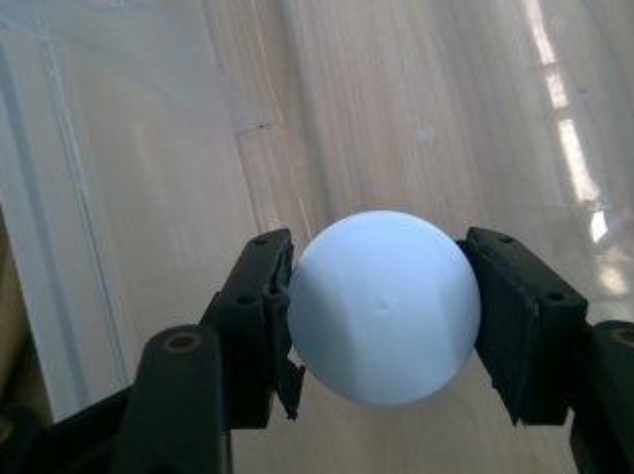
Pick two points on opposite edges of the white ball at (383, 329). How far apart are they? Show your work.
Physical size ≈ 3.5 cm
Opposite edges: (383, 211), (383, 404)
Size in pixels = 404 − 211 = 193 px
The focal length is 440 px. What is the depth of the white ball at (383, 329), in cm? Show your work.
Depth = focal length × physical size ÷ size in pixels = 440 × 3.5 ÷ 193 = 8.0 cm
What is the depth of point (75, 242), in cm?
17.4
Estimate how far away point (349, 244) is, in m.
0.084
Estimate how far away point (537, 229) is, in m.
0.156
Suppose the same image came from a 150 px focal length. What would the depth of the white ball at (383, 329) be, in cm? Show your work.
Depth = focal length × physical size ÷ size in pixels = 150 × 3.5 ÷ 193 = 2.7 cm
